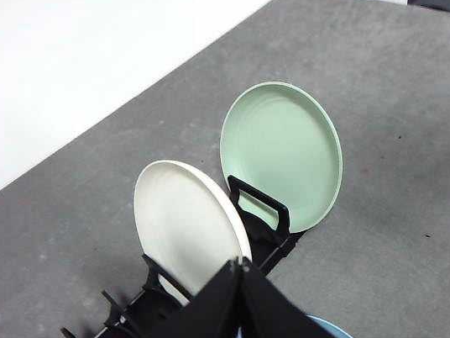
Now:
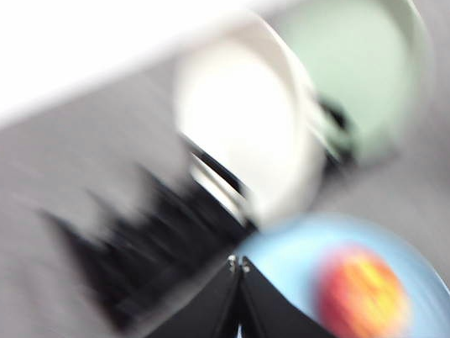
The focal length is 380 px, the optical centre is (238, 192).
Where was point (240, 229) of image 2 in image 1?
hidden
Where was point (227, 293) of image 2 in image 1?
on the gripper
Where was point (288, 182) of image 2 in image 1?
hidden
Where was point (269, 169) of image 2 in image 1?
hidden
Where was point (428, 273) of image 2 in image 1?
out of view
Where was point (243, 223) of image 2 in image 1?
hidden
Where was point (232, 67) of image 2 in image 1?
[180, 194]
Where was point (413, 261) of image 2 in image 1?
out of view
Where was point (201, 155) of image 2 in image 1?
[164, 270]
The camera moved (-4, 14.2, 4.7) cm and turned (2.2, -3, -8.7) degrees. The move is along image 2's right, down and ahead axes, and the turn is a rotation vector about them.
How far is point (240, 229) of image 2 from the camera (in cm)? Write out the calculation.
Same point in image 1: hidden, so can't triangulate
Estimated depth ≈ 40.9 cm
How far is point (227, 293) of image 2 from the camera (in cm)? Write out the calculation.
Same point in image 1: it moves with the camera, so can't triangulate
Estimated depth ≈ 10.2 cm
